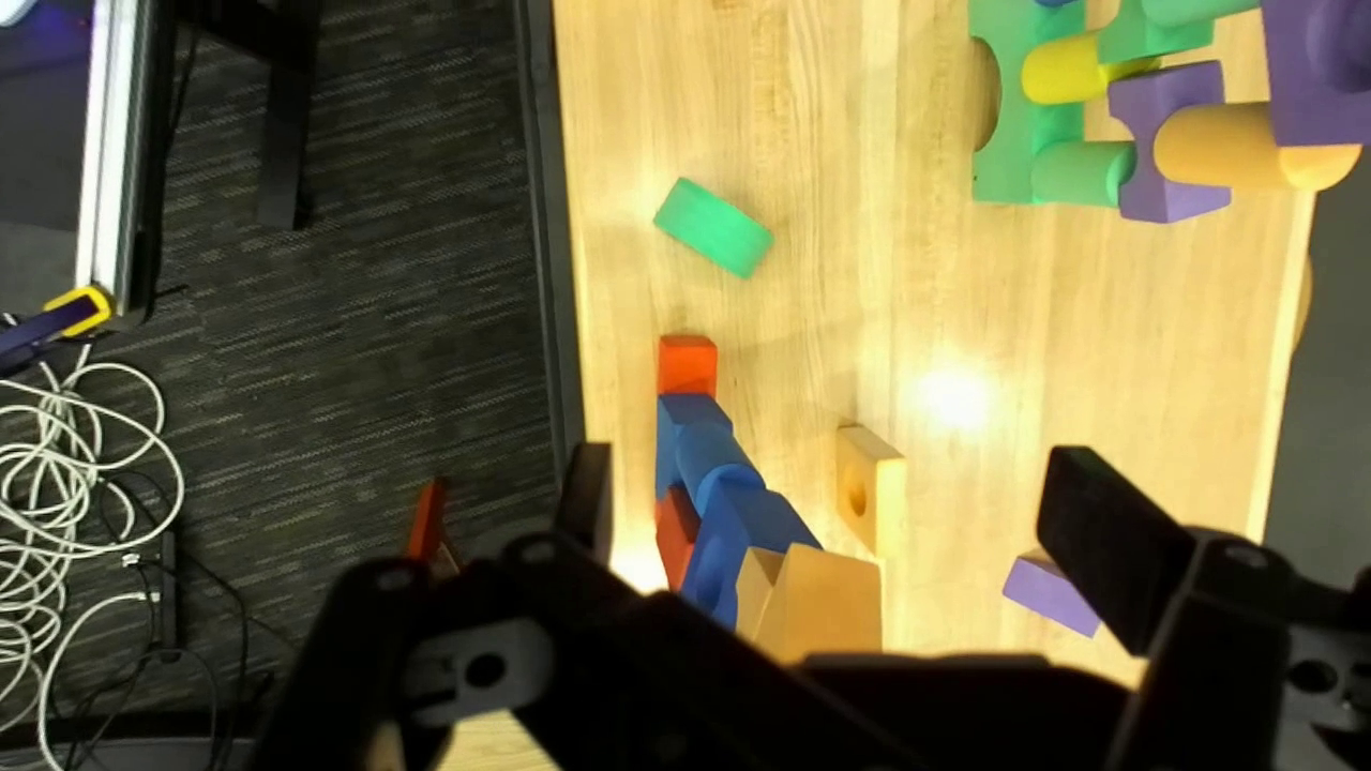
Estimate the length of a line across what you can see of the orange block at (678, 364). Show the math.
Actual size ≈ 4.1 cm
Endpoints: (658, 364), (716, 366)
Size in the image = √((716 − 658)² + (366 − 364)²) = 58 px
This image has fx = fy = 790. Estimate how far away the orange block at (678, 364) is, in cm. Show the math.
Distance from the camera = focal length × actual size ÷ size in the image = 790 × 4.1 ÷ 58 = 55.8 cm
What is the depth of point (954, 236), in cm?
59.8
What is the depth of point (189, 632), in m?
1.497
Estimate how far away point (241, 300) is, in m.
1.399
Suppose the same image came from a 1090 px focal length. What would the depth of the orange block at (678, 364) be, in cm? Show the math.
Distance from the camera = focal length × actual size ÷ size in the image = 1090 × 4.1 ÷ 58 = 77.1 cm
